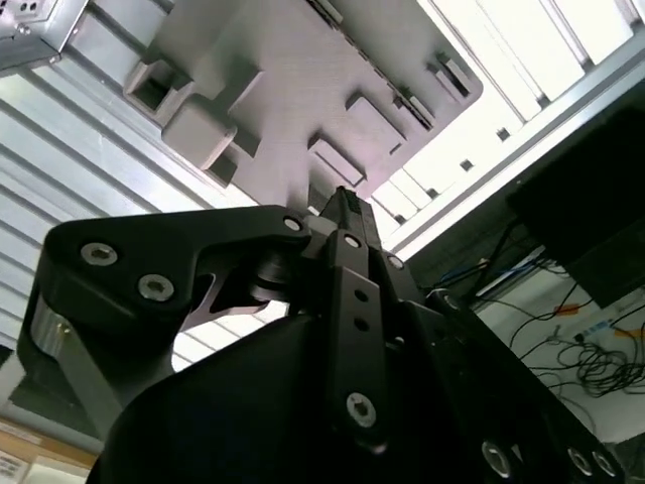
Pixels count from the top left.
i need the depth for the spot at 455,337 9.7 centimeters
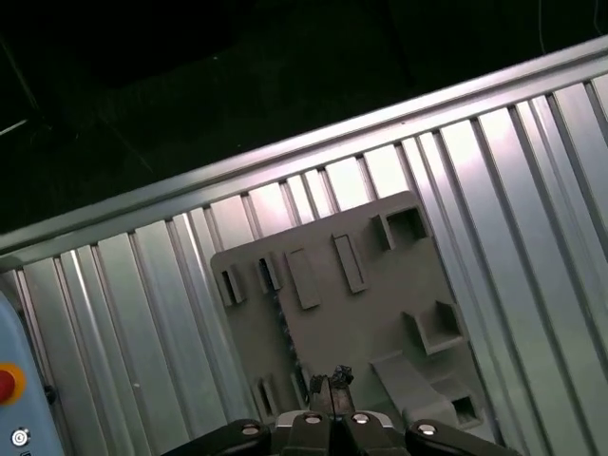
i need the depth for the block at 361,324 35.5 centimeters
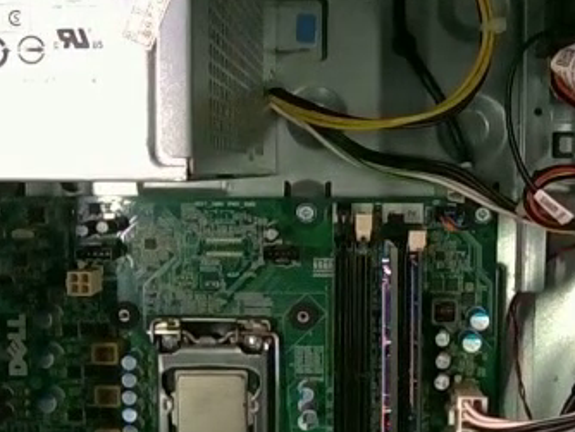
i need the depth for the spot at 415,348 27.3 centimeters
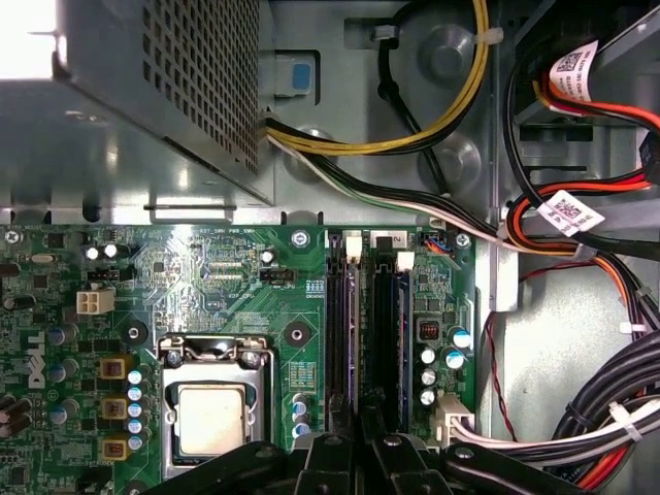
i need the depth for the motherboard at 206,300 18.6 centimeters
